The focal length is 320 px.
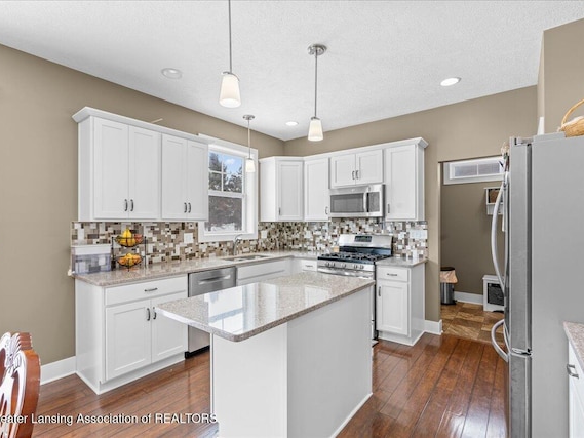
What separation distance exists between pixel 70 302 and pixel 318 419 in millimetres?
2375

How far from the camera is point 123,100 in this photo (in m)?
3.17

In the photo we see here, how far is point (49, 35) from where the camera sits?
2.31 metres

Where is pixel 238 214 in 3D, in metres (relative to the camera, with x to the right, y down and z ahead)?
(-0.79, -0.06, 4.62)

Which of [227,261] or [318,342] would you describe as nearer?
[318,342]

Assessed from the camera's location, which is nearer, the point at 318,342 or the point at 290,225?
the point at 318,342

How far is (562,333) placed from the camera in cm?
153

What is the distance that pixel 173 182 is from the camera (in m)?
3.26

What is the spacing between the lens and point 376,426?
2.12 m

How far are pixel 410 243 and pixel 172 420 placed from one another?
323cm

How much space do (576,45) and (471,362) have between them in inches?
108

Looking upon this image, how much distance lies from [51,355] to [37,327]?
283 millimetres

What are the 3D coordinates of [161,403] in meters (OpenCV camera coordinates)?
(-0.98, 1.39, 2.34)

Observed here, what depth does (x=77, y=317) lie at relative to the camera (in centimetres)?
276

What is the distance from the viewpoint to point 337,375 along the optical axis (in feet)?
6.63

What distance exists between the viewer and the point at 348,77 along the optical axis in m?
3.08

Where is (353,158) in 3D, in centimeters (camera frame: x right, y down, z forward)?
(82, -81, 424)

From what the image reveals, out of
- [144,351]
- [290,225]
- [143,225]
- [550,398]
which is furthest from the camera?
[290,225]

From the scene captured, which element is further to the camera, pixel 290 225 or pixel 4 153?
pixel 290 225

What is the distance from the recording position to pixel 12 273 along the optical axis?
8.06 feet

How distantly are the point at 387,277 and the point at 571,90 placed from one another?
2.25m

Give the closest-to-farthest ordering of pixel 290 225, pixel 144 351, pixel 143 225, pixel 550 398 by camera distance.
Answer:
pixel 550 398, pixel 144 351, pixel 143 225, pixel 290 225

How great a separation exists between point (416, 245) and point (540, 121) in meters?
1.83
